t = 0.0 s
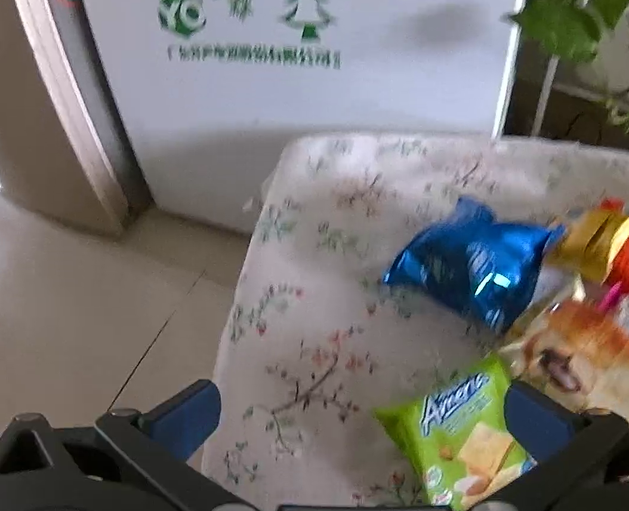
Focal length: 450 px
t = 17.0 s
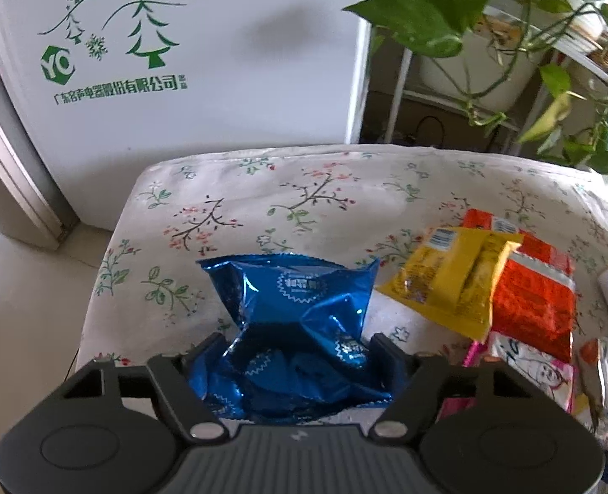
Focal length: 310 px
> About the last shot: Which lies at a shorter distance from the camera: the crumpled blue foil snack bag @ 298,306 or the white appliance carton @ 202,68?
the crumpled blue foil snack bag
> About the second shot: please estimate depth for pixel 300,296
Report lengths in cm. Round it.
12 centimeters
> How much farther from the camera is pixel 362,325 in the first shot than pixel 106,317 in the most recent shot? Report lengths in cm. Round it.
9 centimeters
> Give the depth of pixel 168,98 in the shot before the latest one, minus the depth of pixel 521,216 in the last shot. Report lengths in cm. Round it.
30 centimeters
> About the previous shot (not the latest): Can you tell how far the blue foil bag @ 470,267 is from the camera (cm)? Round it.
22 centimeters
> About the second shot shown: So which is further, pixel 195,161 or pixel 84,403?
pixel 195,161
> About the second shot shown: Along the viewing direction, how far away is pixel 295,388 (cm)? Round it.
10 centimeters
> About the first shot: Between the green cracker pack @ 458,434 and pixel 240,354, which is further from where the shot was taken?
pixel 240,354
